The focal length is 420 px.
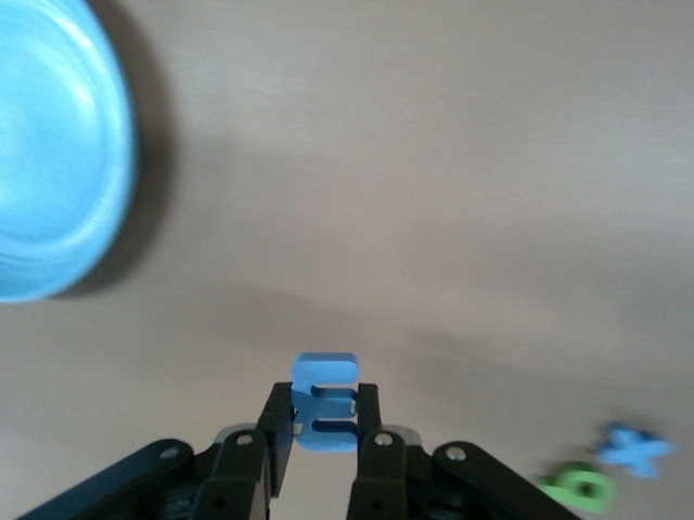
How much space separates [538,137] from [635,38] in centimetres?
5.5

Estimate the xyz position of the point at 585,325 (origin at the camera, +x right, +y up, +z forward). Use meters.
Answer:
(0.121, -0.031, 0.215)

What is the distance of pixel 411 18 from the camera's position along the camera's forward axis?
0.651ft

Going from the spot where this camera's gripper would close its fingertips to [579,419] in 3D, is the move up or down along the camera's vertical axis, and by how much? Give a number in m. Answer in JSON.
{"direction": "down", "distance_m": 0.022}

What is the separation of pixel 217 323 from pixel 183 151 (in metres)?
0.101

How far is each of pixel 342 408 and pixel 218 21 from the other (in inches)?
7.85

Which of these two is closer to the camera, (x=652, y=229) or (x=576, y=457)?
(x=652, y=229)

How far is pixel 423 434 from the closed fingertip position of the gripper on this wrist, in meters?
0.104

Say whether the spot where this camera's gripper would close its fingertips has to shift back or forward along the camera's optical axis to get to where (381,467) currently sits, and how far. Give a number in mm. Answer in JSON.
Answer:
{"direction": "back", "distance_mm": 60}

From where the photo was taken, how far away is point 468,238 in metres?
0.216

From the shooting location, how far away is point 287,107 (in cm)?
21.8

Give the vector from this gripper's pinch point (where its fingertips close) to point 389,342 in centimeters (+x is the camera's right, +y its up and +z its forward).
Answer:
(3.2, 1.8, 7.2)

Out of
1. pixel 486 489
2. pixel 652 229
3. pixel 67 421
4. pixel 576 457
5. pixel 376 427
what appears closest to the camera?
pixel 486 489

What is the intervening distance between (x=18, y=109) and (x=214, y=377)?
19.3 cm

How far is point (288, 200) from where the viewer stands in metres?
0.229

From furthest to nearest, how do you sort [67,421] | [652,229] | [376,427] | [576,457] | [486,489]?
[67,421] > [576,457] > [652,229] > [376,427] > [486,489]

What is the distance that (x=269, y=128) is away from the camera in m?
0.222

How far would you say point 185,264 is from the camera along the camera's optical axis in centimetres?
24.8

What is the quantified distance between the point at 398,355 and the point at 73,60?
24.2 centimetres

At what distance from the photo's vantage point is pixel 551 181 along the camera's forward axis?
0.203 metres

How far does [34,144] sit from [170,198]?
0.289 ft

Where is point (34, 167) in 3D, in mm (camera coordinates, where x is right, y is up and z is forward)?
(-187, 58, 246)

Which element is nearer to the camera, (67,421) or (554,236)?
(554,236)

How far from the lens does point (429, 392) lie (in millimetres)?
239

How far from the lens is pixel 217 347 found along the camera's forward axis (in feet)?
0.842

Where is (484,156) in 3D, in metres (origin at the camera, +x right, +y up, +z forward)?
(0.066, 0.053, 0.206)

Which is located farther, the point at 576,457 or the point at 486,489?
the point at 576,457
